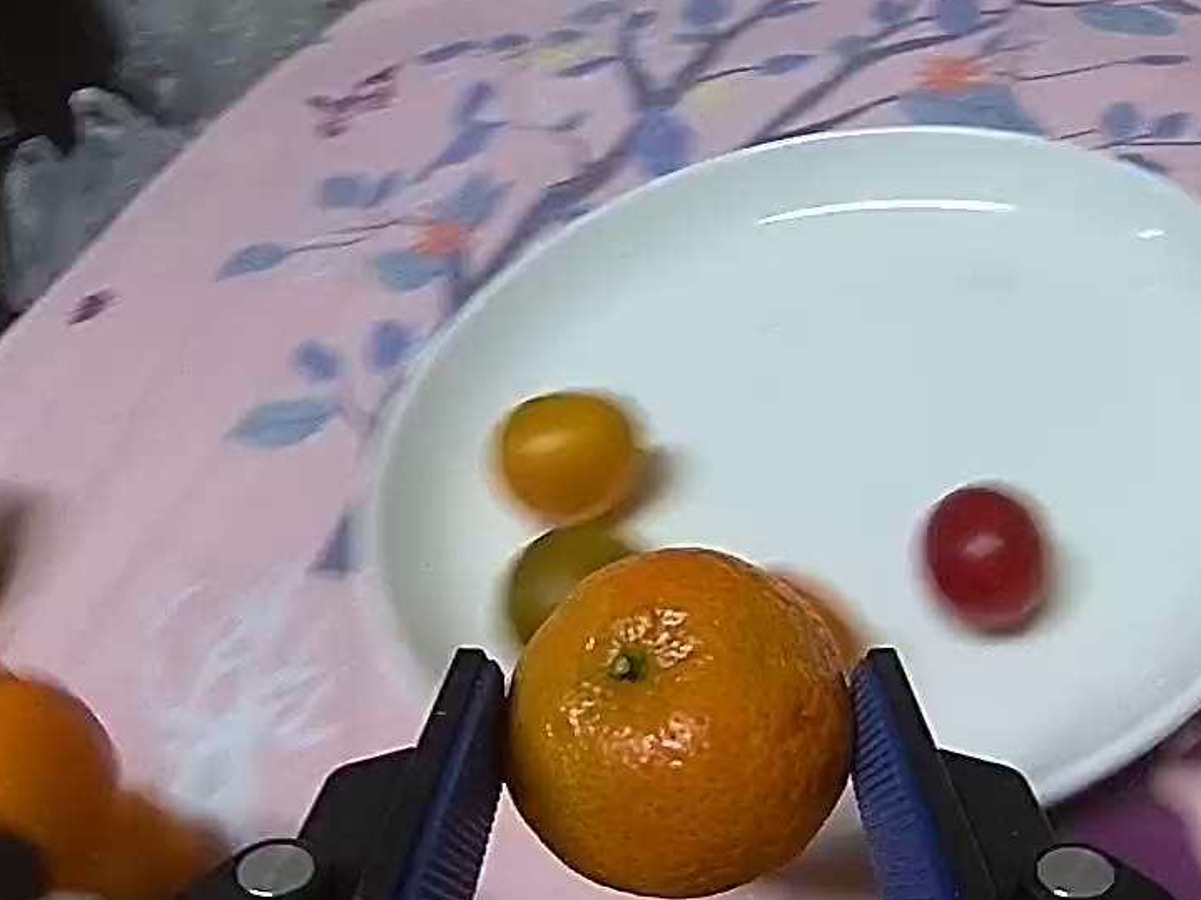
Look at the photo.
Quick check: width of the tomato at (984, 543)? In centimeters, please. Answer in a sentence.
Answer:
I'd estimate 2.7 cm.
Quick check: width of the small orange fruit at (677, 708)? In centimeters, please. Answer in a sentence.
Answer:
I'd estimate 4.0 cm.
What depth would a depth sensor at the camera report for the plate at (844, 331)? In centimeters, please. Answer in a sentence.
Answer:
It's about 31.3 cm away.
Say which is more distant from the camera: the small orange fruit at (677, 708) or the tomato at (984, 543). Answer in a sentence.
Answer:
The more distant is the tomato.
